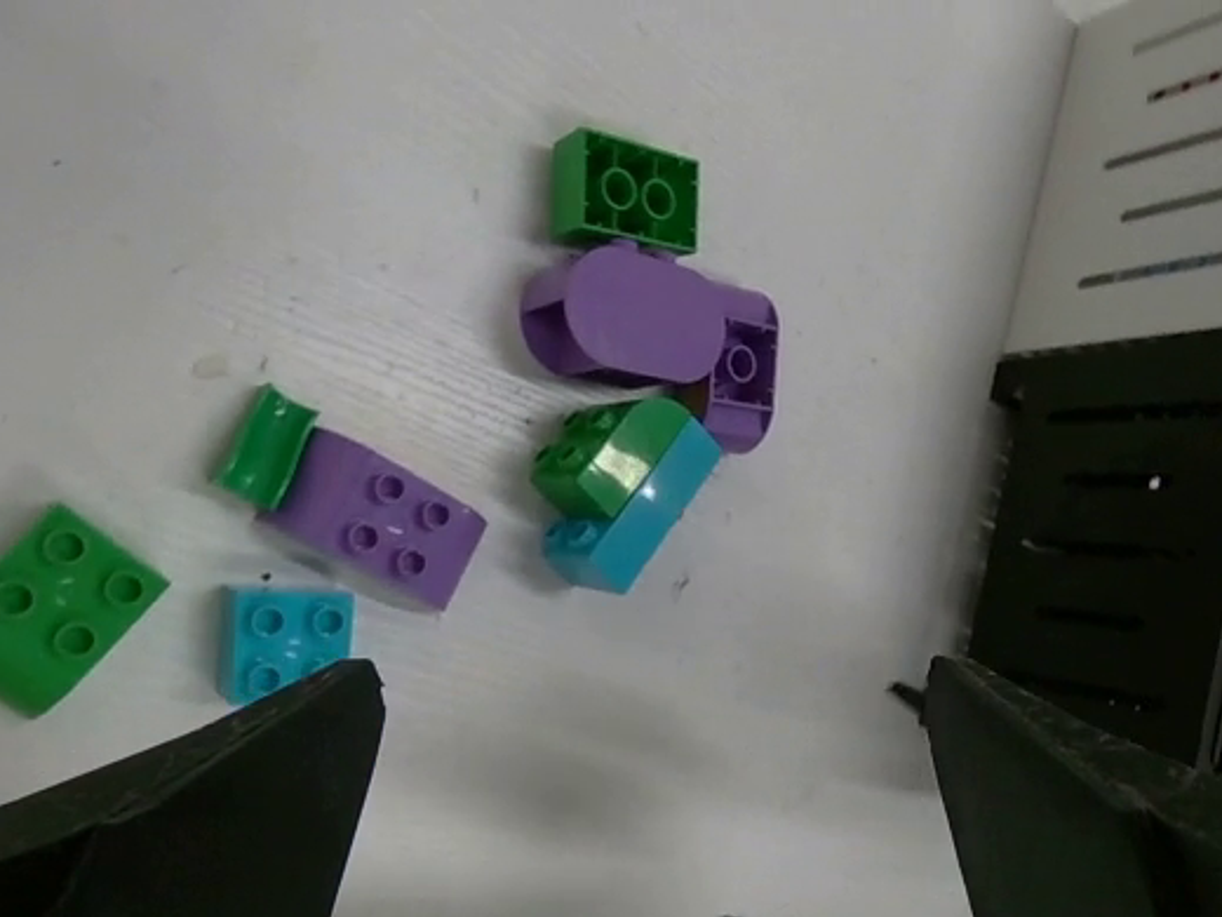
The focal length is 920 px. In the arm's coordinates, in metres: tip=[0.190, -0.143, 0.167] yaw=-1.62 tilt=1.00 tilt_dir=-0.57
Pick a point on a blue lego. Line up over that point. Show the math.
Blue lego: pixel (283, 636)
Going straight down, the gripper lands at: (361, 609)
Error right in the picture ≈ -0.022 m
Error up in the picture ≈ -0.006 m
Picture right, in the arm's axes = (cos(yaw), sin(yaw)) = (cos(-1.62), sin(-1.62)) = (-0.049, -0.999)
Picture up, in the arm's axes = (-sin(yaw), cos(yaw)) = (0.999, -0.049)
Move = error right · picture right + error up · picture up = -0.022 · (-0.049, -0.999) + (-0.006) · (0.999, -0.049) = (-0.005, 0.022) m
Target = tip + move = (0.190, -0.143) + (-0.005, 0.022) = (0.185, -0.121) m
Distance to move = √((-0.005)² + 0.022²) = 0.023 m
Lined up before the move (within 0.02 m)? 0.023 ≥ 0.02, so no
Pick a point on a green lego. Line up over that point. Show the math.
Green lego: pixel (27, 633)
Going straight down, the gripper lands at: (361, 609)
Error right in the picture ≈ -0.079 m
Error up in the picture ≈ 0.000 m
Picture right, in the arm's axes = (cos(yaw), sin(yaw)) = (cos(-1.62), sin(-1.62)) = (-0.049, -0.999)
Picture up, in the arm's axes = (-sin(yaw), cos(yaw)) = (0.999, -0.049)
Move = error right · picture right + error up · picture up = -0.079 · (-0.049, -0.999) + 0.000 · (0.999, -0.049) = (0.004, 0.079) m
Target = tip + move = (0.190, -0.143) + (0.004, 0.079) = (0.194, -0.064) m
Distance to move = √(0.004² + 0.079²) = 0.079 m
Lined up before the move (within 0.02 m)? 0.079 ≥ 0.02, so no
